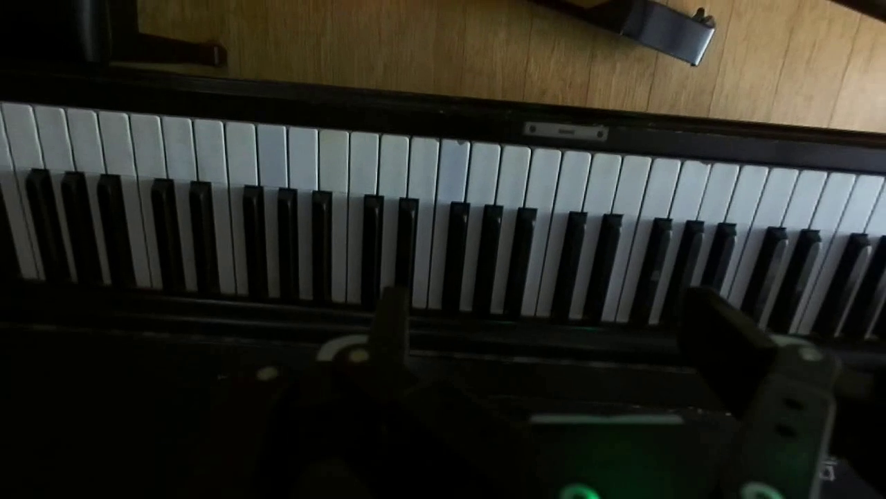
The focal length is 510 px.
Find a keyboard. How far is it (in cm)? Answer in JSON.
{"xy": [306, 195], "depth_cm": 40.8}
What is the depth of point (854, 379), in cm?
11.6
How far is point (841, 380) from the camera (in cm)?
11.1
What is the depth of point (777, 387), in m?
0.10
